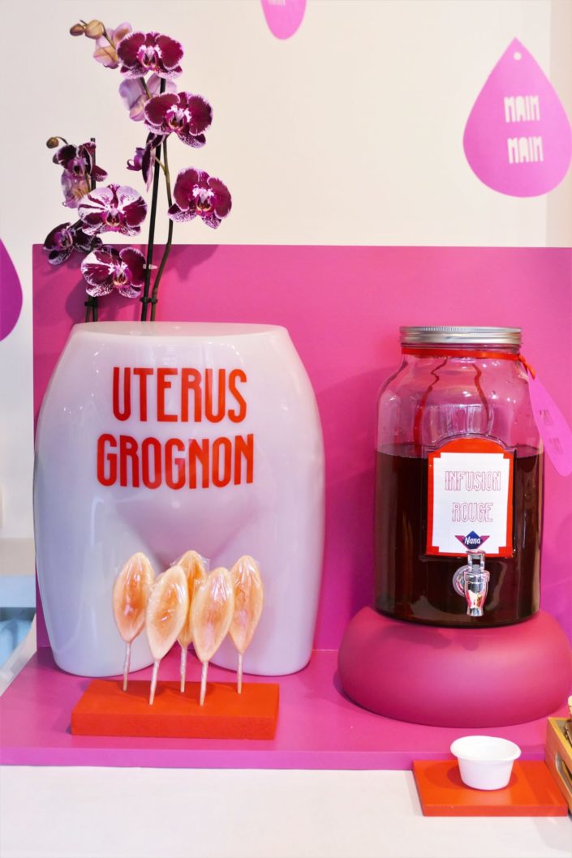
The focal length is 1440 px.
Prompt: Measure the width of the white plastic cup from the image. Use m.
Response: 0.05m

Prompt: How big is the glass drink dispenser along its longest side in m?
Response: 0.28m

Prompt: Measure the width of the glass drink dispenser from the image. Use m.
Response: 0.15m

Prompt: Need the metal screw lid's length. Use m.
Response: 0.11m

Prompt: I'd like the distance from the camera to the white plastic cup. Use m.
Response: 1.17m

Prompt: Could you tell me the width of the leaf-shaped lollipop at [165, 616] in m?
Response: 0.03m

